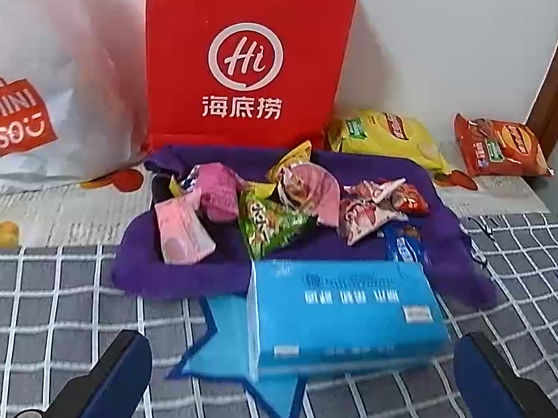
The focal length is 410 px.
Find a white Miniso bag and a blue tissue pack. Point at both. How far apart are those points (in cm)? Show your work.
White Miniso bag: at (9, 80), depth ≈ 32.5 cm
Blue tissue pack: at (344, 321), depth ≈ 30.2 cm
Offset in the image plane ≈ 39.8 cm
Depth offset = 32.5 − 30.2 = 2.3 cm
Total distance = √(offset in the image plane² + depth offset²) = √(39.8² + 2.3²) = 39.9 cm
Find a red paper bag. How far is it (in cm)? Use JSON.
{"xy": [243, 46], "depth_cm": 42.2}
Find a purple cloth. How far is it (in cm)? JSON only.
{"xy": [149, 274], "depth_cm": 33.6}
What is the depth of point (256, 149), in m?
0.51
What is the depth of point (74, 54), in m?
0.35
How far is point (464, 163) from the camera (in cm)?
65.1
